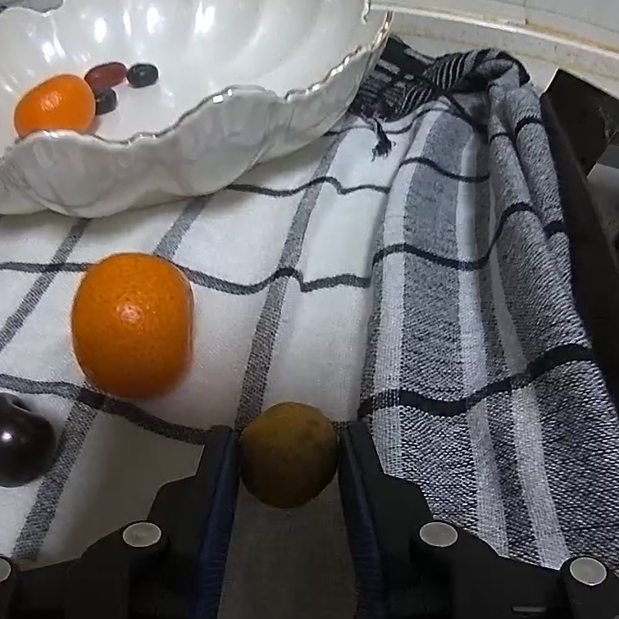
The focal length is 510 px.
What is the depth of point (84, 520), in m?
0.129
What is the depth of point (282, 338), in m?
0.169
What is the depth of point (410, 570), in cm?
7.2
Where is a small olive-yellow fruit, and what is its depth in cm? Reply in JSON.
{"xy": [287, 454], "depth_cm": 11.6}
